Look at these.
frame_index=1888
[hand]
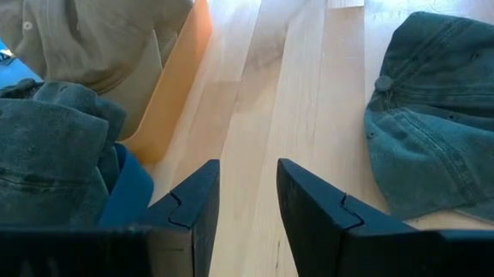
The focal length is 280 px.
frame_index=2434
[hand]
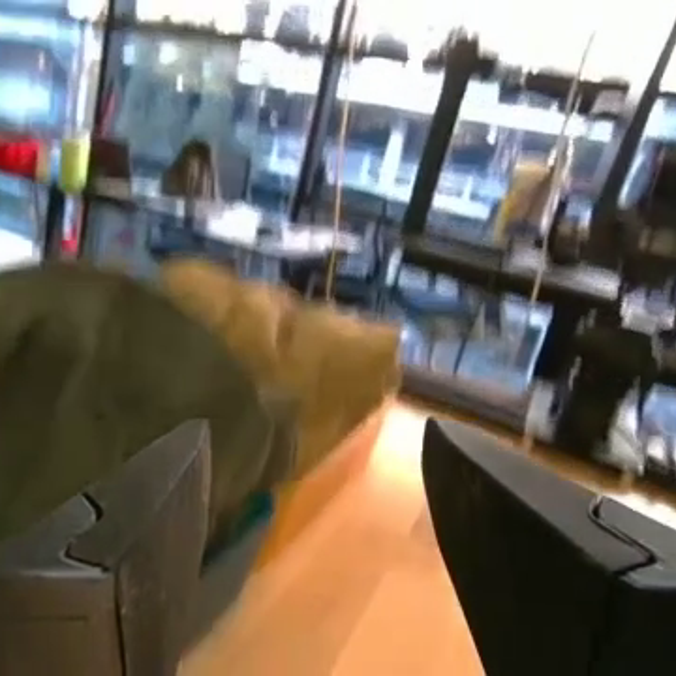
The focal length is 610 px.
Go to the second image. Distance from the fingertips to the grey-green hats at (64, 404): 7.1 in.
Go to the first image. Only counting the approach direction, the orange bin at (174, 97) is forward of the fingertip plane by 8.7 in.
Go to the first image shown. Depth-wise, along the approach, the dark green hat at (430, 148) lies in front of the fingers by 3.2 in.
